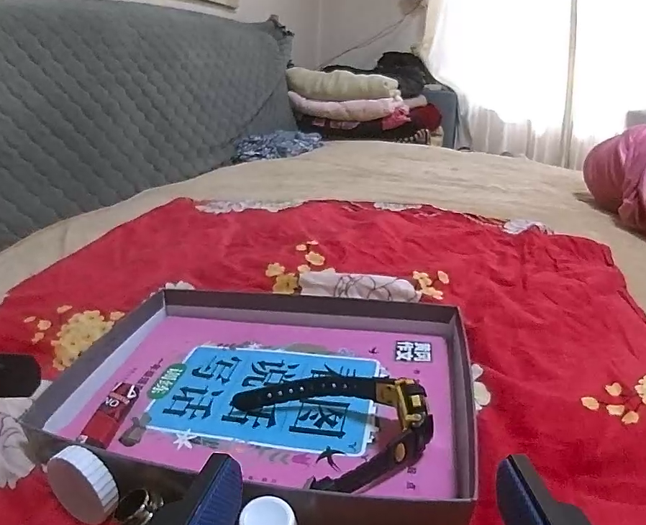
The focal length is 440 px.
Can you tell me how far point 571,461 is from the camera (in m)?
0.24

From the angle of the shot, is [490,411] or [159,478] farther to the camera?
[490,411]

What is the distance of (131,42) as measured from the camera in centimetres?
106.2

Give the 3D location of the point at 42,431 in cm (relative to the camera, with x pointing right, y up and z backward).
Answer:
(-19.2, -10.1, -23.9)

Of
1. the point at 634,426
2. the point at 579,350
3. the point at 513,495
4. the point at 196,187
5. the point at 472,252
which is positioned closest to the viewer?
the point at 513,495

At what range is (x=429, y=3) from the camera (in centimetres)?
244.6

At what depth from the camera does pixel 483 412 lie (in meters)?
0.29

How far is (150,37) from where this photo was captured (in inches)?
44.73

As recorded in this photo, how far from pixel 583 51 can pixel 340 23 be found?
5.123 feet

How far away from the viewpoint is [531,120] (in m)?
2.53

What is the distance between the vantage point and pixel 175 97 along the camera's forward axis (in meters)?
1.26

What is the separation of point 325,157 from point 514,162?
71.0cm

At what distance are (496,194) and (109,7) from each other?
1167 mm

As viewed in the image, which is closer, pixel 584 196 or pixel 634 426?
pixel 634 426

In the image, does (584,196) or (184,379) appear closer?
(184,379)

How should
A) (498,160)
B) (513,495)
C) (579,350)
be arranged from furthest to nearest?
(498,160), (579,350), (513,495)

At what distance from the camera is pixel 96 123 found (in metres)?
0.97

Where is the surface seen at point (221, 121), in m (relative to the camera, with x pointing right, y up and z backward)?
(-0.361, 0.502, -1.488)

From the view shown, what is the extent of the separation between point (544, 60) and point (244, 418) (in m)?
2.85

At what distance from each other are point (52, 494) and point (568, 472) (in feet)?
1.15

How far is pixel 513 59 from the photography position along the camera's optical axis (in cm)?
245.0

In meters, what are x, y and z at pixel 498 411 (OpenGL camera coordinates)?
(0.128, -0.107, -0.295)

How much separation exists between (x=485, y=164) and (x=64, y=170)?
4.203ft
